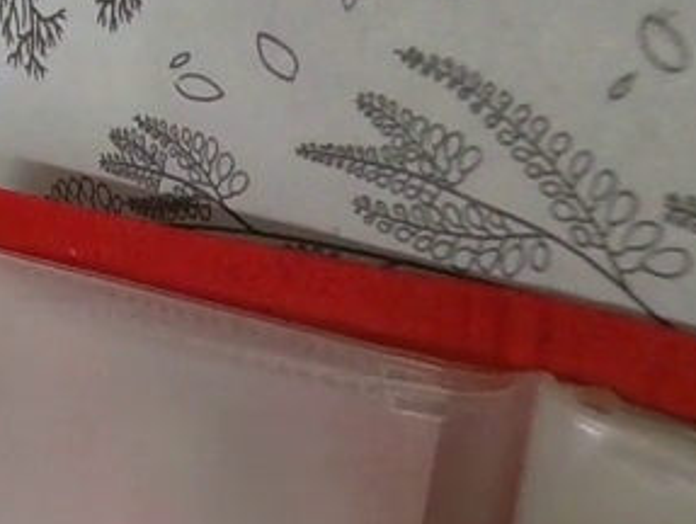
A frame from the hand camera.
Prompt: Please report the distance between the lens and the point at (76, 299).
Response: Its depth is about 101 mm.

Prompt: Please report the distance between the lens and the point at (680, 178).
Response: Its depth is about 74 mm.

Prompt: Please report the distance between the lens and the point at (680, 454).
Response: Its depth is about 73 mm.

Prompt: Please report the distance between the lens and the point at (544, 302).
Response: Its depth is about 79 mm.

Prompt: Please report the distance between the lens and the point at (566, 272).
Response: Its depth is about 80 mm.

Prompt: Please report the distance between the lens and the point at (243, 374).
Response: Its depth is about 90 mm.

